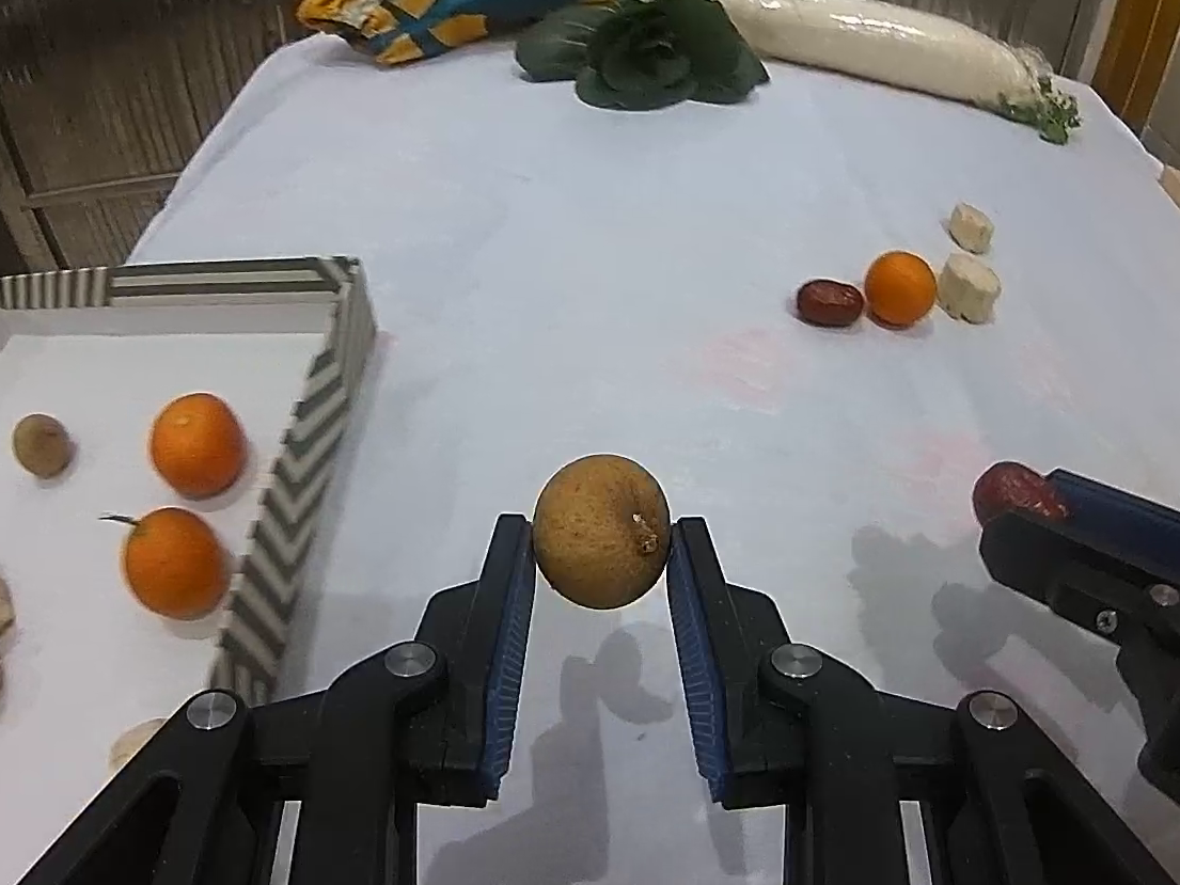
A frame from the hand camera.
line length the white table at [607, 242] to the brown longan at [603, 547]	21 cm
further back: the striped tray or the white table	The white table
